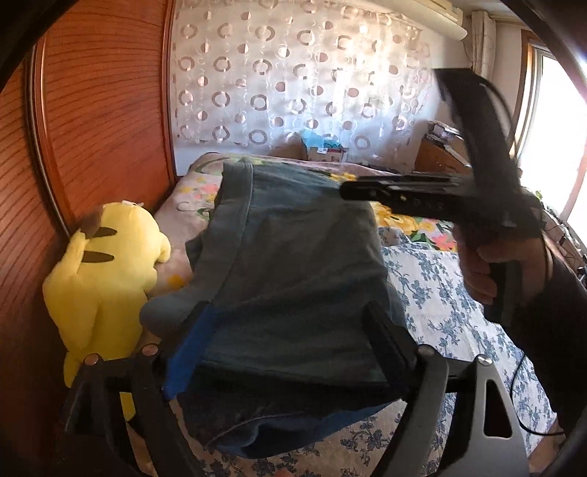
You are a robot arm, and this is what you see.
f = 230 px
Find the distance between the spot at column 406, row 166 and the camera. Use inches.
Roughly 78.1in from the viewpoint.

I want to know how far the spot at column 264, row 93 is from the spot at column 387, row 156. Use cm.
Just about 126.7cm.

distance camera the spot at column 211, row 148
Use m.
1.827m or so.

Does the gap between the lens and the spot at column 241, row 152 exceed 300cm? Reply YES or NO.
NO

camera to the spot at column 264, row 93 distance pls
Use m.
It's about 1.548m away.

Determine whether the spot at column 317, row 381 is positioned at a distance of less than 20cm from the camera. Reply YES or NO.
YES

